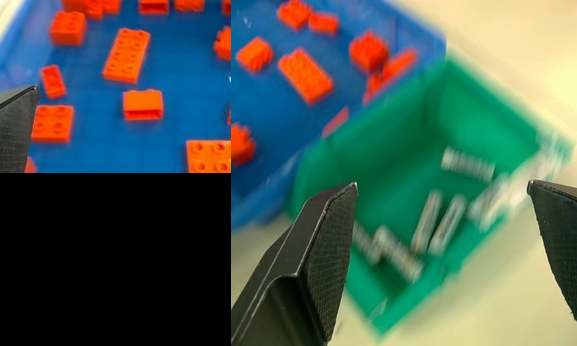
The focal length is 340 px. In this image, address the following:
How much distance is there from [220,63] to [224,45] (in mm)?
17

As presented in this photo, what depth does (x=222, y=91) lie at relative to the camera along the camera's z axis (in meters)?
0.28

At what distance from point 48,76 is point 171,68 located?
0.11 m

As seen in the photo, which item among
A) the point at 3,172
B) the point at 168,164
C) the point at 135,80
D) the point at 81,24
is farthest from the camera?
the point at 81,24

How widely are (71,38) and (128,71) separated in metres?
0.07

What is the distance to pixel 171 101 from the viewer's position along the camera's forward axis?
28.4cm

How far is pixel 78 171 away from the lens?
0.818ft

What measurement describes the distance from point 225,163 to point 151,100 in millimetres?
74

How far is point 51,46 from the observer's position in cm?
33.6

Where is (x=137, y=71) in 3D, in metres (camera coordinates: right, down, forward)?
(0.019, -0.013, 0.298)

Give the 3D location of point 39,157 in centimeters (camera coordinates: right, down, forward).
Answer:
(-5.8, 5.4, 25.9)

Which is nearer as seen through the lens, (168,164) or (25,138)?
(25,138)

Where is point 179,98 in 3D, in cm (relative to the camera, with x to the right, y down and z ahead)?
(5.5, 1.0, 28.5)

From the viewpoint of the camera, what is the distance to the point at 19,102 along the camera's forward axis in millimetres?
86

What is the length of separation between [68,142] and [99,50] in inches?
4.16

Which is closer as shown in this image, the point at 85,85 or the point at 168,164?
the point at 168,164

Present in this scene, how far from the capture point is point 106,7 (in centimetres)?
36.3

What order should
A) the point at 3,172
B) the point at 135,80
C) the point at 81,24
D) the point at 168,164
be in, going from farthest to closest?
the point at 81,24
the point at 135,80
the point at 168,164
the point at 3,172

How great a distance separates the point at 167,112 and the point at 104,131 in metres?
0.06

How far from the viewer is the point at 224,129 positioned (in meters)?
0.26

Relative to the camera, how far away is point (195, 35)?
13.09 inches

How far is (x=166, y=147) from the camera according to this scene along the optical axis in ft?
0.84

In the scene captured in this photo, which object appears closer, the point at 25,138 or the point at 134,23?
the point at 25,138
